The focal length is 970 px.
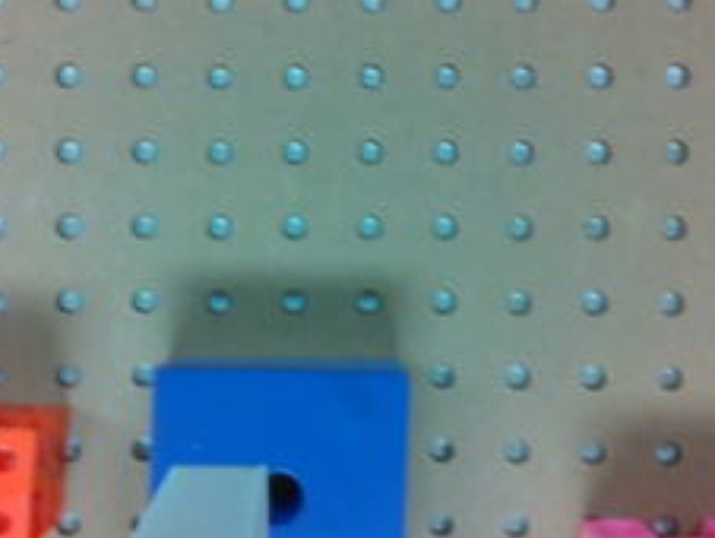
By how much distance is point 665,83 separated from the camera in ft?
1.079

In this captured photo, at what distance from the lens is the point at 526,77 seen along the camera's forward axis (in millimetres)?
328

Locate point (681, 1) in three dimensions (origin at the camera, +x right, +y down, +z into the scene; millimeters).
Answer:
(107, -89, 327)

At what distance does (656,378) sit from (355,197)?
0.118 metres

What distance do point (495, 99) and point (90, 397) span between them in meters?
0.170

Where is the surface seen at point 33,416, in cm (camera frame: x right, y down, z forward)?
(-10.4, 4.7, 30.9)

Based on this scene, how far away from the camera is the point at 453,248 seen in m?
0.330

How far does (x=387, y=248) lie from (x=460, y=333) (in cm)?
3.8

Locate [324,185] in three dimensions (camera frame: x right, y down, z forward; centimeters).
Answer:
(-1.1, -2.8, 32.6)

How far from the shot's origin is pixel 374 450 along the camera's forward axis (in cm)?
30.3

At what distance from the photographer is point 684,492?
339 mm

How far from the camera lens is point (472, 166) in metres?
0.328

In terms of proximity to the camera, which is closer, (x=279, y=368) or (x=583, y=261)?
(x=279, y=368)

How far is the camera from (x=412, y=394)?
13.09 inches

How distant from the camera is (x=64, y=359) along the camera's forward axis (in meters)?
0.327

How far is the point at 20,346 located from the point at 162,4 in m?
0.125

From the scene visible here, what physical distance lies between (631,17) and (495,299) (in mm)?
104

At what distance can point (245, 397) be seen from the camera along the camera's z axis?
0.984 ft

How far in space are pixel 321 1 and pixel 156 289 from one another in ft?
0.366

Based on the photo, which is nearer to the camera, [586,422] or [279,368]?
[279,368]
